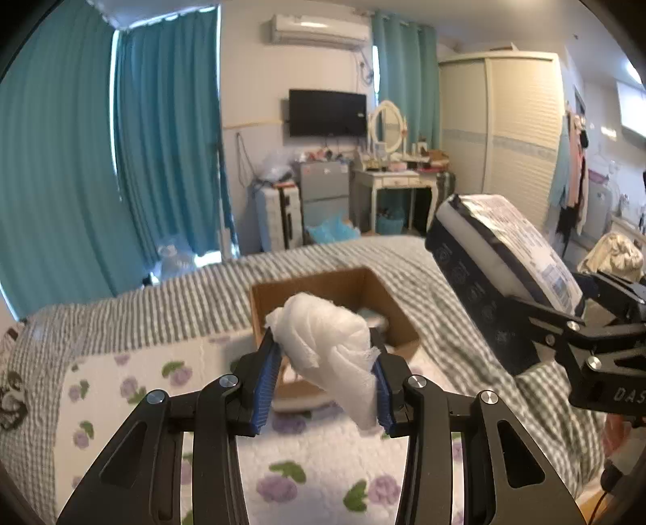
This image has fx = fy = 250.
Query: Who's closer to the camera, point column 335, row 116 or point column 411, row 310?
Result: point column 411, row 310
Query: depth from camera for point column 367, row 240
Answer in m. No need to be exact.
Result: 0.8 meters
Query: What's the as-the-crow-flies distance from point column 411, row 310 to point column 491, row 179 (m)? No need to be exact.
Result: 2.2 meters
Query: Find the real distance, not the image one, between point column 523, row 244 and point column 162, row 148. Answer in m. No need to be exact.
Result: 2.3 meters
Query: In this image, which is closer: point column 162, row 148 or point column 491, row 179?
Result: point column 162, row 148
